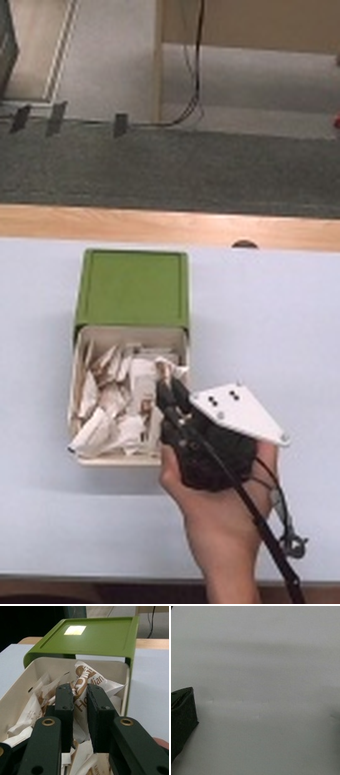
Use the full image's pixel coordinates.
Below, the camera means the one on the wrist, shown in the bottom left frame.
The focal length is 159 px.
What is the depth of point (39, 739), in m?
0.061
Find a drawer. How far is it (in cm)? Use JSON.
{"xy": [9, 702], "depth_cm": 19.6}
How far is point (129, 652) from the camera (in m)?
0.178
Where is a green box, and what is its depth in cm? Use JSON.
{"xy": [90, 636], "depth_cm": 23.3}
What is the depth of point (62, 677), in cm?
22.7
